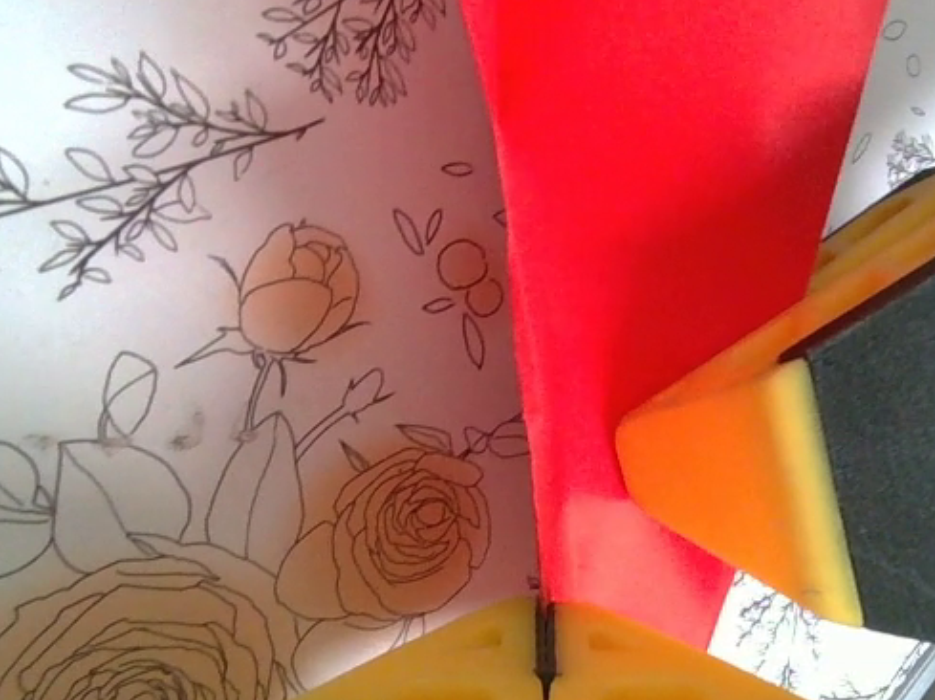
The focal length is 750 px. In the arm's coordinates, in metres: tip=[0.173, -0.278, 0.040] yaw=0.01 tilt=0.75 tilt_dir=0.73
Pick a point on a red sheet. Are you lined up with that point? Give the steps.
Red sheet: at (674, 54)
Spot straight below the gripper: (442, 589)
Error right in the picture ~ 0.020 m
Error up in the picture ~ 0.078 m
Picture right, in the arm's axes = (cos(yaw), sin(yaw)) = (cos(0.01), sin(0.01)) = (1.000, 0.010)
Picture up, in the arm's axes = (-sin(yaw), cos(yaw)) = (-0.010, 1.000)
Move = error right * picture right + error up * picture up = 0.020 * (1.000, 0.010) + 0.078 * (-0.010, 1.000) = (0.019, 0.078) m
Target = tip + move = (0.173, -0.278) + (0.019, 0.078) = (0.192, -0.200) m
Length of the move = sqrt(0.019**2 + 0.078**2) = 0.080 m
Lined up (within 0.02 m)? 0.080 >= 0.02, so no
